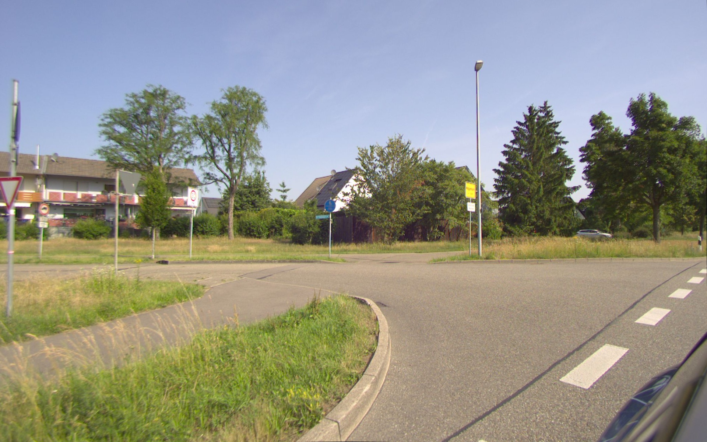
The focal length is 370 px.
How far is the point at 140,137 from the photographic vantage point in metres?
32.4

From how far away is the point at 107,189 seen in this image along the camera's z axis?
144 ft

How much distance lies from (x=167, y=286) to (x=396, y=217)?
19.5m

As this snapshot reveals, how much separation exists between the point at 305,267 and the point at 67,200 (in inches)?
1559

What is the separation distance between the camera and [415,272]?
11.7m

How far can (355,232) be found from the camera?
3027 centimetres

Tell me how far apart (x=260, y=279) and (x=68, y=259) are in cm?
1366

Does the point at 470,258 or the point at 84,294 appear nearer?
the point at 84,294

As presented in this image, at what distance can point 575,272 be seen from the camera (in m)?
10.9

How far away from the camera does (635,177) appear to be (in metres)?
24.8

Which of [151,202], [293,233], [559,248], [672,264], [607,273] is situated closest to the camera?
[607,273]

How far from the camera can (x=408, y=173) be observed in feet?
87.9

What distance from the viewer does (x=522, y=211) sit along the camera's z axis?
126 ft

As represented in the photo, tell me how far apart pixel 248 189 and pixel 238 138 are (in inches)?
939

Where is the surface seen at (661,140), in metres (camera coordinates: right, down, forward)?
(19.10, -4.45, 22.29)

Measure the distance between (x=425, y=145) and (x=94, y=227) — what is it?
97.5 feet

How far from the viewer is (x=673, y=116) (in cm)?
2239

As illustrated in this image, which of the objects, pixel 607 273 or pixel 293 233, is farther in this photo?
pixel 293 233

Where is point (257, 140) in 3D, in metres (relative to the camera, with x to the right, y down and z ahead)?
(-8.70, -7.03, 34.95)

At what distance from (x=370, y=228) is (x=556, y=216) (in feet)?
67.8

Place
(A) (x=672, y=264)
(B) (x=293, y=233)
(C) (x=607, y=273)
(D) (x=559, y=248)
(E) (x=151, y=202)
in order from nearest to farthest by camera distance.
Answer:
(C) (x=607, y=273) < (A) (x=672, y=264) < (D) (x=559, y=248) < (E) (x=151, y=202) < (B) (x=293, y=233)

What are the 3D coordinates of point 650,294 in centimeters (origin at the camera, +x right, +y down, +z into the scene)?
(613, 152, 744)

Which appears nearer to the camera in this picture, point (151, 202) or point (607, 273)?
point (607, 273)
